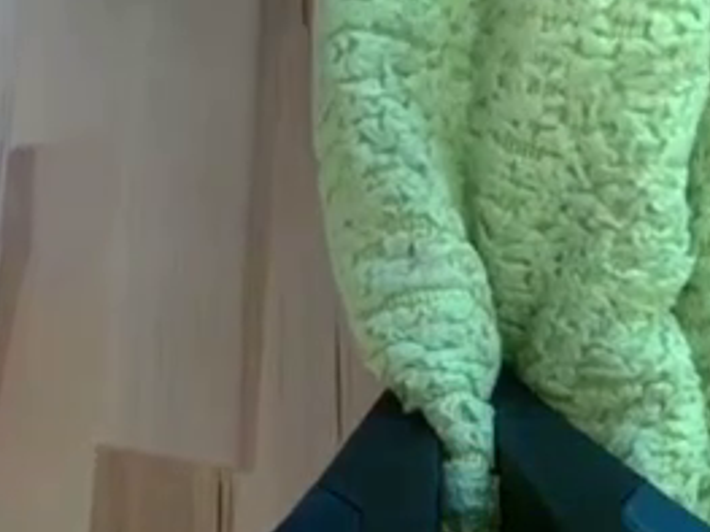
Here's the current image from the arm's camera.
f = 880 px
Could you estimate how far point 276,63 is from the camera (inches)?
6in
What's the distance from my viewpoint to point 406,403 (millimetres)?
94mm
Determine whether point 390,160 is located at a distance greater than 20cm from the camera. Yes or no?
No
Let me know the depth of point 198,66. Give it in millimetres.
163mm
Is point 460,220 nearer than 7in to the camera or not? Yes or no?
Yes
